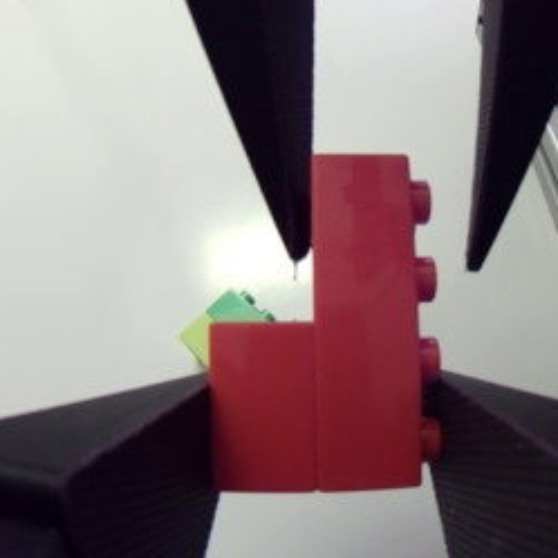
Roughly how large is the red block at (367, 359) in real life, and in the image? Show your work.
Physical size ≈ 5.7 cm
Edges: (367, 157), (367, 487)
Apparent size = 487 - 157 = 330 px
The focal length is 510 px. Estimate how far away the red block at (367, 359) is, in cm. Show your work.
Depth = focal length × physical size / apparent size = 510 × 5.7 / 330 = 8.8 cm
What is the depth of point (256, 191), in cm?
33.3
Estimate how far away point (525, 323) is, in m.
0.270
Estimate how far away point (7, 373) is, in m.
0.273
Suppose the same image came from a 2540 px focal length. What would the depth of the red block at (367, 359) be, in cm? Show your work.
Depth = focal length × physical size / apparent size = 2540 × 5.7 / 330 = 43.9 cm
